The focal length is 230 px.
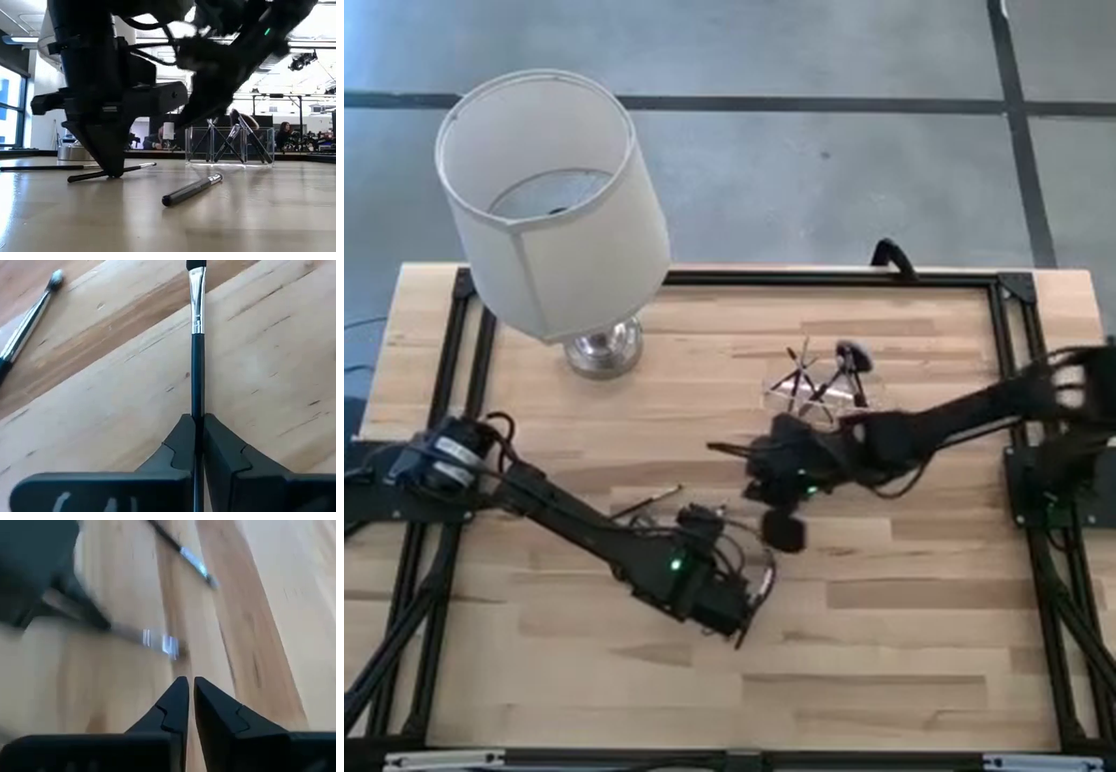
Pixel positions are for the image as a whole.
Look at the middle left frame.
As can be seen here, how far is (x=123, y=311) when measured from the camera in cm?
10.6

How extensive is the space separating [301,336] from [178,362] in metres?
0.054

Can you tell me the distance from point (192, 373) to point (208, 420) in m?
0.022

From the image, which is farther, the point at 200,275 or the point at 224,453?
the point at 200,275

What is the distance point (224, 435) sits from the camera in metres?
0.081

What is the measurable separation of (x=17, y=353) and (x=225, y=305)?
0.337ft

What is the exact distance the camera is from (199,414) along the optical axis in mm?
100

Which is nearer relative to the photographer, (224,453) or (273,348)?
(224,453)

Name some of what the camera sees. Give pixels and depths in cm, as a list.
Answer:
- black-handled makeup brush (196, 351): 10.0 cm

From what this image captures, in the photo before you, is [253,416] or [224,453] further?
[253,416]

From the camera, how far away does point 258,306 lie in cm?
9.7

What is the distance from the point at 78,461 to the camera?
111mm

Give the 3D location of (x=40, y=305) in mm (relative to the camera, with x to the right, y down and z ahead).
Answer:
(-62, -39, 113)

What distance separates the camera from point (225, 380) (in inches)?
3.93

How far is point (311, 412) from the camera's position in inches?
3.71

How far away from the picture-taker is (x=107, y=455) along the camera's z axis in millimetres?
109

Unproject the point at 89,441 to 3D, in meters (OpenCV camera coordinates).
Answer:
(-0.037, 0.027, 0.110)

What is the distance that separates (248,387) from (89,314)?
8.1 cm
